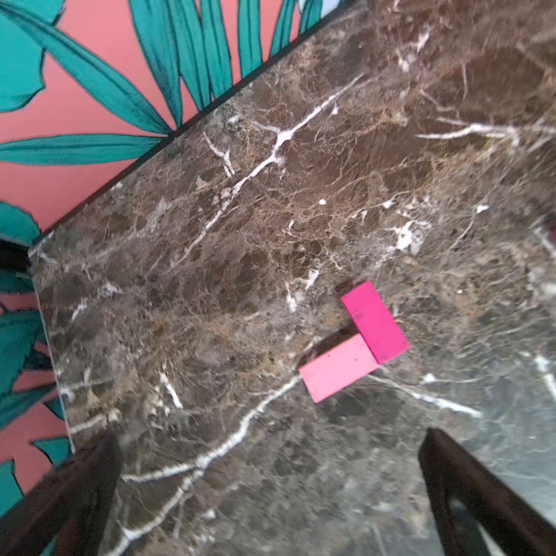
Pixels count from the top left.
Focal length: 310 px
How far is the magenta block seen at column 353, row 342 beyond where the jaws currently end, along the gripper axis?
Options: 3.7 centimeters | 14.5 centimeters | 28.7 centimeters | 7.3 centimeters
14.5 centimeters
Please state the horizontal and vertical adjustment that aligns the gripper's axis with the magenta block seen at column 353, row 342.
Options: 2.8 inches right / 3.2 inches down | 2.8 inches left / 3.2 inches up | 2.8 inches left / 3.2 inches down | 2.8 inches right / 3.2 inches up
2.8 inches right / 3.2 inches down
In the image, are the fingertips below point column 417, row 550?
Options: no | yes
no
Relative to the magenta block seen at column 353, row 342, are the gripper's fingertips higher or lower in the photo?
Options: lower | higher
lower
